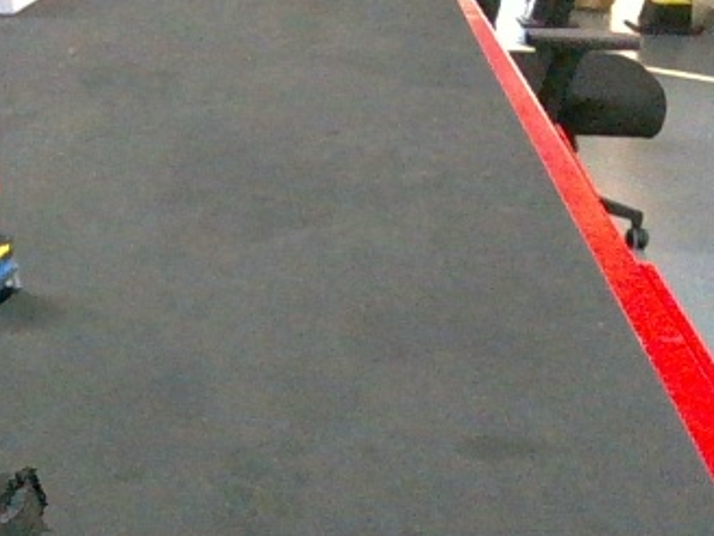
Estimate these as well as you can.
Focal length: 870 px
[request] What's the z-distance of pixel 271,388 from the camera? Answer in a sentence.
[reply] It's roughly 47.2 centimetres from the lens.
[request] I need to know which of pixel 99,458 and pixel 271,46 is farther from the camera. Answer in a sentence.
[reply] It's pixel 271,46.
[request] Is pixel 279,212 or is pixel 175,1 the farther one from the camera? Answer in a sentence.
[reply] It would be pixel 175,1.
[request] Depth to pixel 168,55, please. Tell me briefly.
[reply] Depth: 102.8 centimetres.
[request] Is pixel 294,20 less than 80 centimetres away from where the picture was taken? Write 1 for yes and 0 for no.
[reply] 0
